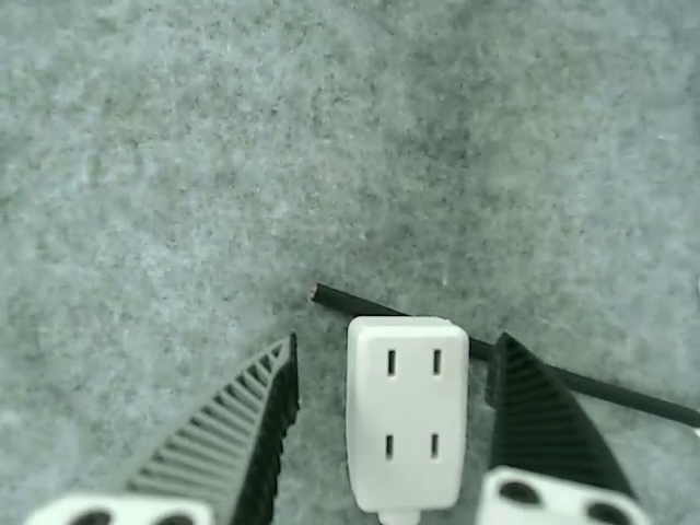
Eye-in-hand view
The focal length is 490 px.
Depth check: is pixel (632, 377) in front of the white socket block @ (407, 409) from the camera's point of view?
No.
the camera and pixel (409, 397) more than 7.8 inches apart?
No.
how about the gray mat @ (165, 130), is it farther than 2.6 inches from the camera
Yes.
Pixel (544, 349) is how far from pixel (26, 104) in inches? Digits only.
6.5
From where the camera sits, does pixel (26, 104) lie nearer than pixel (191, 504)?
No.
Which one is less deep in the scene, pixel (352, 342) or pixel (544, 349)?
pixel (352, 342)
